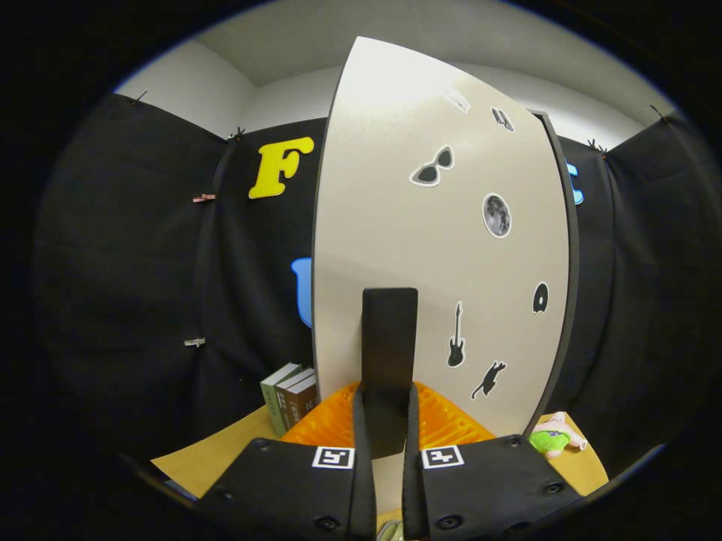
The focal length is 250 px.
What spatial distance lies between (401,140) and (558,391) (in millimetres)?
1312

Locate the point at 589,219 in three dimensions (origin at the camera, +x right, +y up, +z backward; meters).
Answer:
(1.030, 0.295, -0.743)

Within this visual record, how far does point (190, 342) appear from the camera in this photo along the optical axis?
0.92 m

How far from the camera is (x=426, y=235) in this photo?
0.16 meters

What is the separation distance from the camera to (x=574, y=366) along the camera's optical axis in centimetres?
71.9

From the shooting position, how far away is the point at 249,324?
3.175 ft

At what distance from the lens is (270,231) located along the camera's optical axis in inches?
37.55

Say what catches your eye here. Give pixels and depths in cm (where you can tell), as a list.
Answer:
- table (210, 458)
- cabinet door (429, 248): 16.0 cm

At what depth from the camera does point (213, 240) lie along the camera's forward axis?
100.1cm

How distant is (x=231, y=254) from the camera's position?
0.97 metres

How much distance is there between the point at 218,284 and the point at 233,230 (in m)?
0.29

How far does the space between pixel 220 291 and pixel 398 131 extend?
3.628 ft

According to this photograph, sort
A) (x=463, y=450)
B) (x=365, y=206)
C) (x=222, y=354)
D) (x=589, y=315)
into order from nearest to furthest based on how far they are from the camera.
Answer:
(x=463, y=450)
(x=365, y=206)
(x=589, y=315)
(x=222, y=354)

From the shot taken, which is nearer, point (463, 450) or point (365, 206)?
point (463, 450)

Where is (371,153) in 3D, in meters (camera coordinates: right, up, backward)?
(0.005, 0.090, -0.148)

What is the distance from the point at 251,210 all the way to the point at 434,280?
1017 millimetres

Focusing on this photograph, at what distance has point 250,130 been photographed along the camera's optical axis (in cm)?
101.1

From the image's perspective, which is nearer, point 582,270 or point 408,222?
point 408,222
